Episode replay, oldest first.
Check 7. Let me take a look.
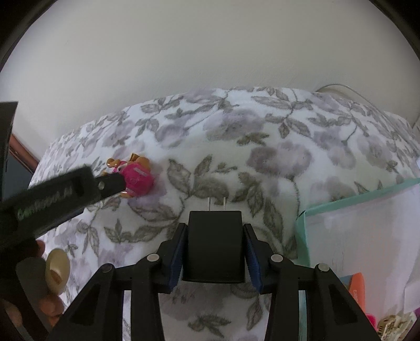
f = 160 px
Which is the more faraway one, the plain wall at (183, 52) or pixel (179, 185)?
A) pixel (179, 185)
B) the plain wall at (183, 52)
B
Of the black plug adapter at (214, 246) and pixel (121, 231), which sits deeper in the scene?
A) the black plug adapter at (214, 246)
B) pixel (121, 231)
B
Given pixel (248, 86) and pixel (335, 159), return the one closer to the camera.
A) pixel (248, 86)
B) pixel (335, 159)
B
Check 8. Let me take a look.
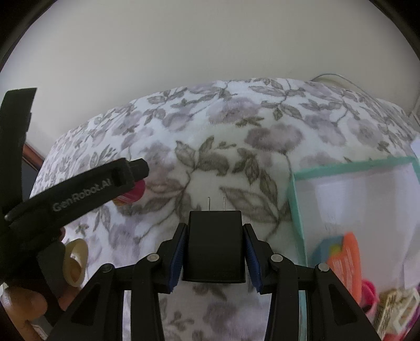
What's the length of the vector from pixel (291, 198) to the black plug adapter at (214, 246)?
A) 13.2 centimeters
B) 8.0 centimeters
B
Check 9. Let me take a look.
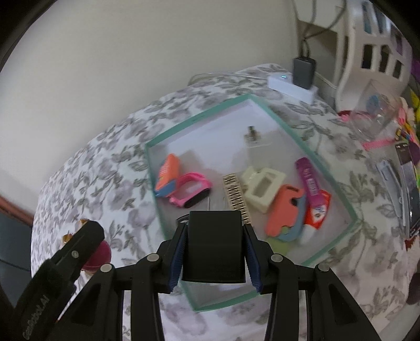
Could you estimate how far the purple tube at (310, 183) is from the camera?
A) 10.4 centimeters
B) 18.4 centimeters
B
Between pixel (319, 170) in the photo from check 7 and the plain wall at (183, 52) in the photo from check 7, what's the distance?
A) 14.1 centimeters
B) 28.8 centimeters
B
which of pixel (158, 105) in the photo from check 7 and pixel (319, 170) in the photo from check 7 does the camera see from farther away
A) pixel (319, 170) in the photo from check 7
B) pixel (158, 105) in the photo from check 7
B
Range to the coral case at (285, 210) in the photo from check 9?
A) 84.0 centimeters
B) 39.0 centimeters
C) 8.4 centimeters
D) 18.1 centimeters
D
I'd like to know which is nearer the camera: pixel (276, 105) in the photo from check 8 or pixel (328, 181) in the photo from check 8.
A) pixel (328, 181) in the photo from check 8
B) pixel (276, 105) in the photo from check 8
A
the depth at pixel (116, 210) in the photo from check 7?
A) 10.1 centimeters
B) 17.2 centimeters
B
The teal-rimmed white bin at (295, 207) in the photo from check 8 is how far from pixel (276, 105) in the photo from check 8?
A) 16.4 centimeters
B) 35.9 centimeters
A
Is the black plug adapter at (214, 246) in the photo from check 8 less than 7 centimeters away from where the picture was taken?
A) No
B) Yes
A
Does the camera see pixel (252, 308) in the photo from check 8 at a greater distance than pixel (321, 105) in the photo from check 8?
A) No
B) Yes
A
